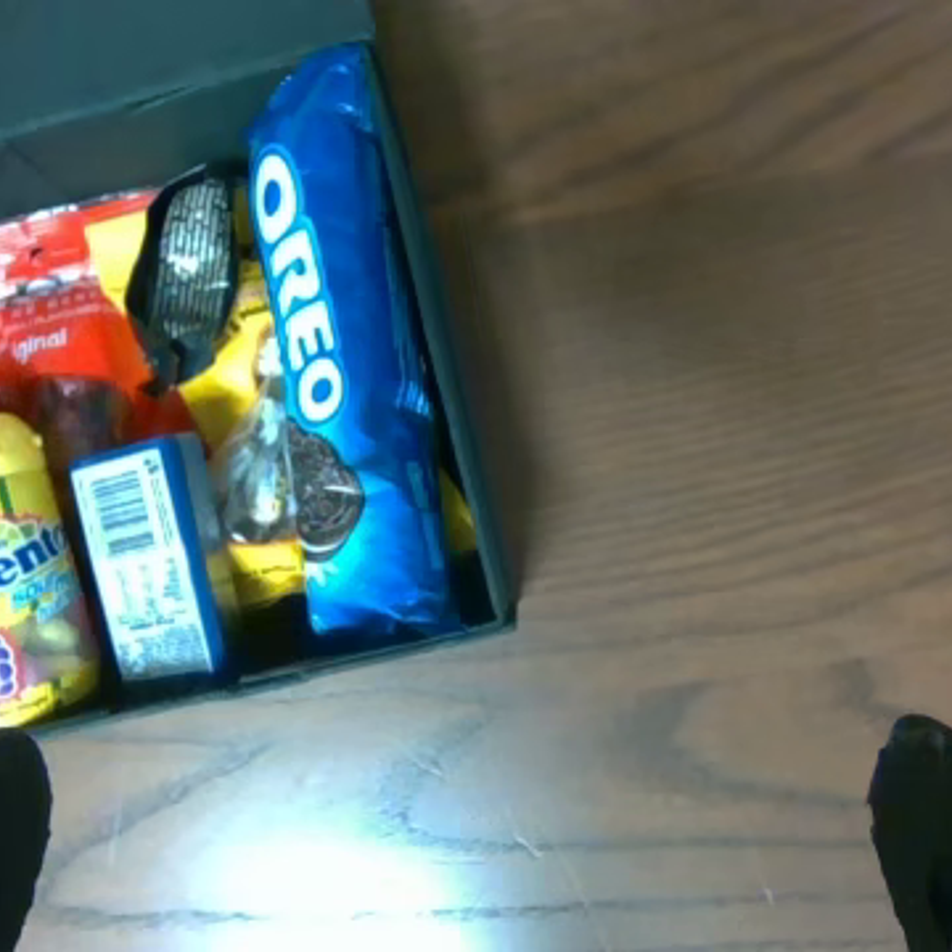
[request] Would you say the blue Oreo pack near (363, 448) is less than 7 inches from the gripper's fingertips? (Y/N)
[reply] Y
